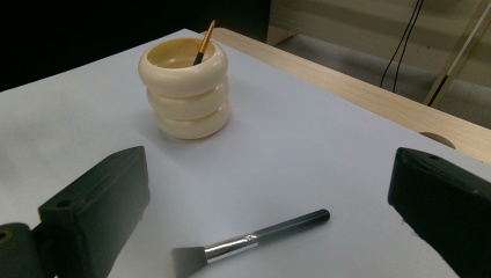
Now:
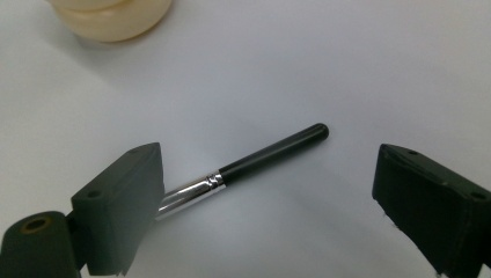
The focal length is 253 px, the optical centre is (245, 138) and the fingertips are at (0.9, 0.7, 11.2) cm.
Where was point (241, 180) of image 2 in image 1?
[268, 243]
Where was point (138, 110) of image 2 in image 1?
[195, 185]
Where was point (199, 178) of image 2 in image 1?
[239, 236]
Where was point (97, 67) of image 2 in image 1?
[172, 153]
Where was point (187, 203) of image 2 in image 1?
[229, 252]
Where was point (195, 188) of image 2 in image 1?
[236, 242]
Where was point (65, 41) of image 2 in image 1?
[153, 134]
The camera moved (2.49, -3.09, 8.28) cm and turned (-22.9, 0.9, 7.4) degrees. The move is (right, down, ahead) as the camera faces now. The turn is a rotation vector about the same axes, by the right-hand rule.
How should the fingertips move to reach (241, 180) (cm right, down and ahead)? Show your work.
In image 1: (268, 243)
Lens distortion: small
Corrected for the turn = (268, 243) rotated by (22.9, -0.9, -7.4) degrees = (268, 133)
Shift in y = 133 - 180 = -47 px
Pixels from centre = 133 - 138 = -5 px
Depth = (focal length * move down - pixels from centre * move ahead) / shift = (253 * (-3.09) - (-5) * 8.28) / (-47) = (-781.77 - (-41.4)) / (-47) = -740.37 / (-47) = 15.8 cm
Right of the camera = (x - centre x) * depth / focal length = (241 - 245) * 15.8 / 253 = -0.2 cm
Down from the camera = (y - centre y) * depth / focal length = (180 - 138) * 15.8 / 253 = 2.6 cm
Offset = (right, down, depth) - fingertips = (-0.2, 2.6, 15.8) - (0.9, 0.7, 11.2) = (-1.1, 1.9, 4.6) cm
Is that point where the fingertips would close? no
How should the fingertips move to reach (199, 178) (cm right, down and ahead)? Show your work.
In image 1: (239, 236)
Lens distortion: small
Corrected for the turn = (239, 236) rotated by (22.9, -0.9, -7.4) degrees = (241, 131)
Shift in y = 131 - 178 = -47 px
Pixels from centre = 131 - 138 = -7 px
Depth = (focal length * move down - pixels from centre * move ahead) / shift = (253 * (-3.09) - (-7) * 8.28) / (-47) = (-781.77 - (-57.96)) / (-47) = -723.81 / (-47) = 15.4 cm
Right of the camera = (x - centre x) * depth / focal length = (199 - 245) * 15.4 / 253 = -2.8 cm
Down from the camera = (y - centre y) * depth / focal length = (178 - 138) * 15.4 / 253 = 2.4 cm
Offset = (right, down, depth) - fingertips = (-2.8, 2.4, 15.4) - (0.9, 0.7, 11.2) = (-3.7, 1.7, 4.2) cm
Is that point where the fingertips would close? no
